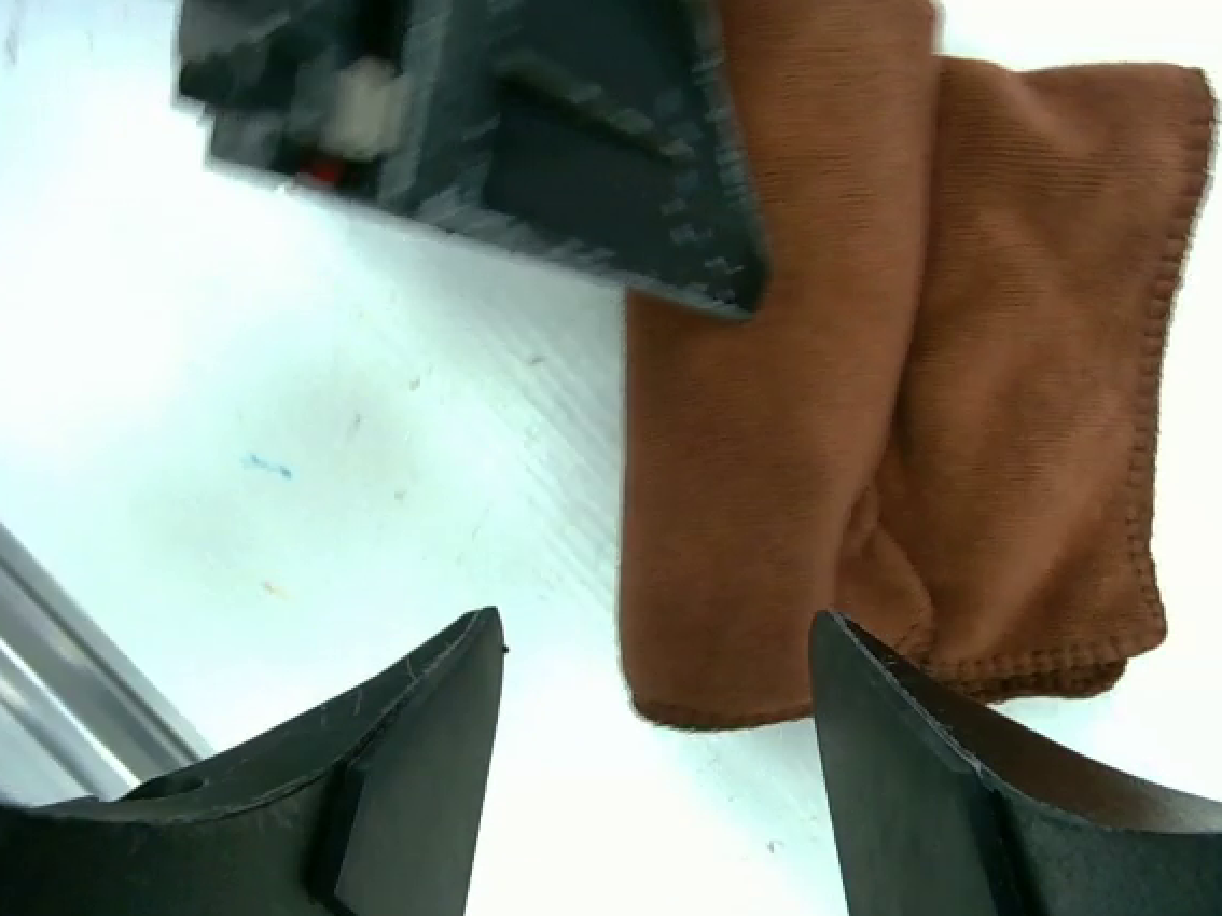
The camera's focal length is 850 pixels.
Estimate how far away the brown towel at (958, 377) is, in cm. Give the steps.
Real span ≈ 12.3 cm
Endpoints: (628, 347), (1156, 396)
Span in pixels = √((1156 - 628)² + (396 - 347)²) = 530 px
Distance = focal length · real span / span in pixels = 850 · 12.3 / 530 = 19.7 cm
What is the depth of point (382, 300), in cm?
23.7
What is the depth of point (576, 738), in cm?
24.6
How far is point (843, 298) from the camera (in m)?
0.173
